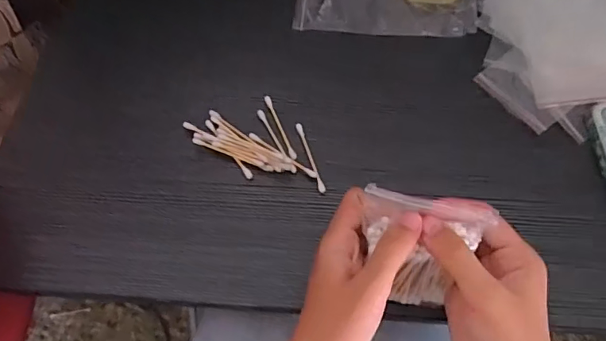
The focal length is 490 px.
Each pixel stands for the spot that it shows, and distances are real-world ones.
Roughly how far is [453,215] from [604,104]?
226mm

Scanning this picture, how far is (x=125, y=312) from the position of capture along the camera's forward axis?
838mm

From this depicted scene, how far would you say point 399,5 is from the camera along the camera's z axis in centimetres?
49.7

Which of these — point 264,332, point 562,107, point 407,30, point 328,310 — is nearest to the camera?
point 328,310

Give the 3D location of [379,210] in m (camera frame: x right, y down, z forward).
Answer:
(0.047, 0.024, 0.299)

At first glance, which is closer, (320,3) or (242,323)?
(242,323)

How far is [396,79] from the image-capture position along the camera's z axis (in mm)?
476

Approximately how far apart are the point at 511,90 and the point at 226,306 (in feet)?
1.005

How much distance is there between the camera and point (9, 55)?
595 millimetres

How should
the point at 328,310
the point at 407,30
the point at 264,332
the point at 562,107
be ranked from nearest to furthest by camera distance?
the point at 328,310, the point at 264,332, the point at 562,107, the point at 407,30

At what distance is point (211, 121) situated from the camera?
42.2 cm

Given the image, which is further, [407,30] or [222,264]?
[407,30]

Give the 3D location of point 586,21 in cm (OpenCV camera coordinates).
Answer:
(25.7, -13.5, 45.0)

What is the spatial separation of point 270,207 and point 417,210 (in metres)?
0.142

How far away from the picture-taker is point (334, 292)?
27.8 cm

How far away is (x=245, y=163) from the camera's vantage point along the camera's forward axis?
1.319ft

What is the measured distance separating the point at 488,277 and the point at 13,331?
380 mm

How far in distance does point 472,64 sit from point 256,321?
30.5 cm

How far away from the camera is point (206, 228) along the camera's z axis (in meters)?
0.388

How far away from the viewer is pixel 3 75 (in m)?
0.616

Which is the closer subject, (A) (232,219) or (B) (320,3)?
(A) (232,219)

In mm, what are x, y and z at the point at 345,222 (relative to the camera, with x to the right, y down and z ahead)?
(26, 32, 299)

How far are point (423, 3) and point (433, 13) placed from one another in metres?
0.020
